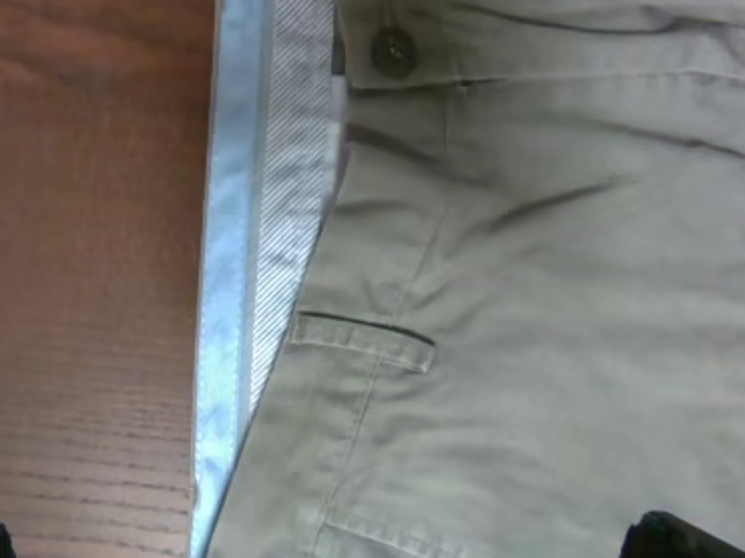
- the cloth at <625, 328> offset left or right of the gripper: Right 108 millimeters
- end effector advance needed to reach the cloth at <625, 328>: 134 millimeters
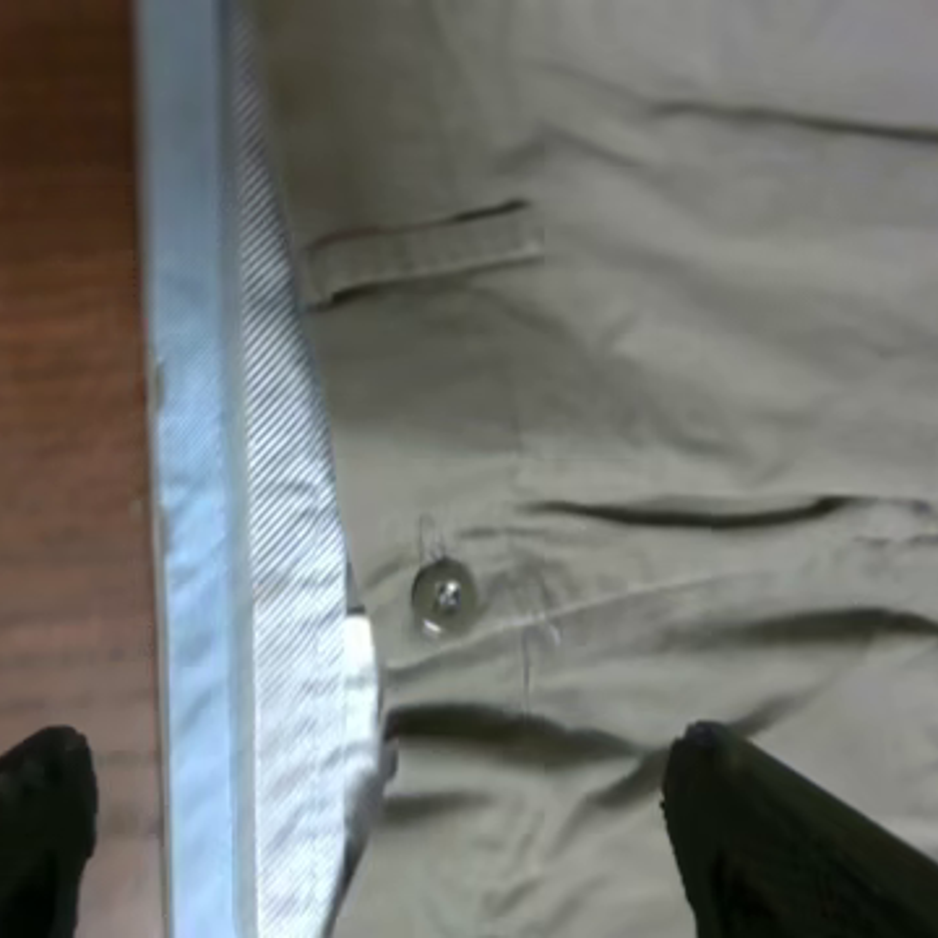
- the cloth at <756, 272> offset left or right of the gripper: Right 94 millimeters
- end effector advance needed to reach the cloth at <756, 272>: 142 millimeters
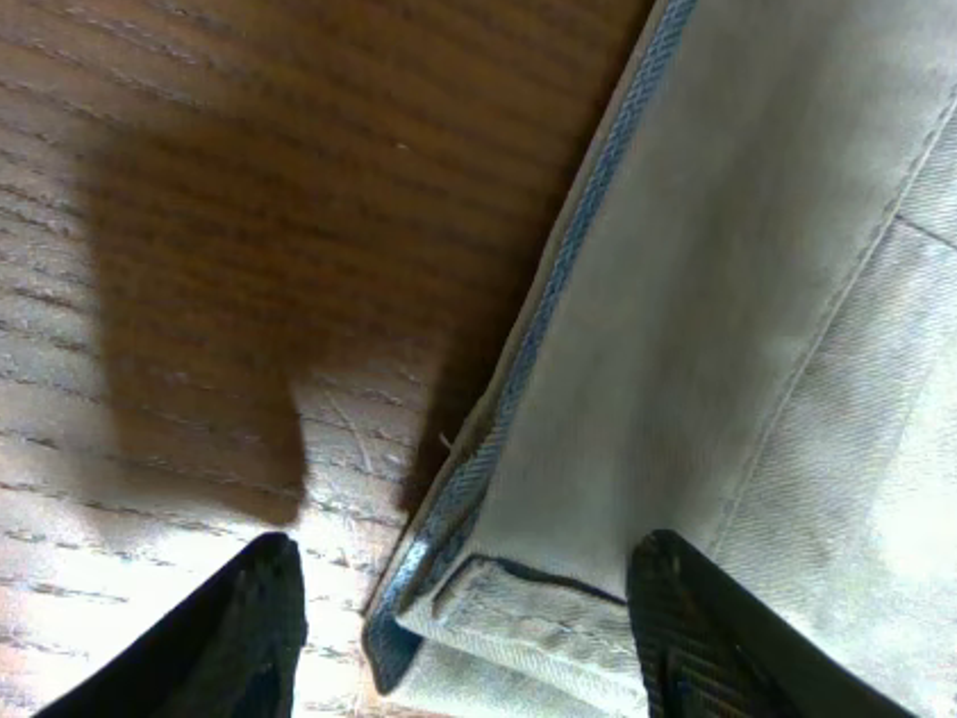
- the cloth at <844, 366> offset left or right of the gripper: Right 51 millimeters
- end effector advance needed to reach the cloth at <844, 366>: 15 millimeters
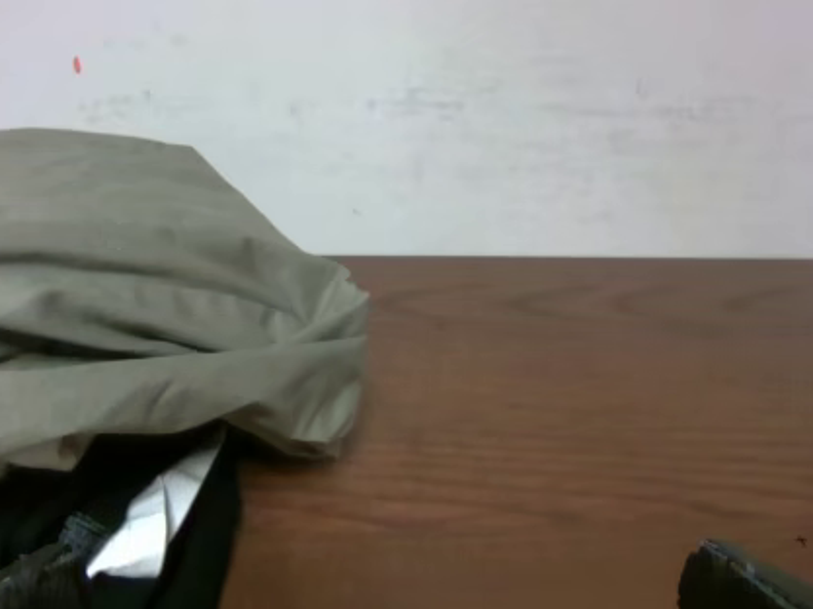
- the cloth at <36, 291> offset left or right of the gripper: Left 114 millimeters
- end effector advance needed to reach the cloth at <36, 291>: 121 millimeters
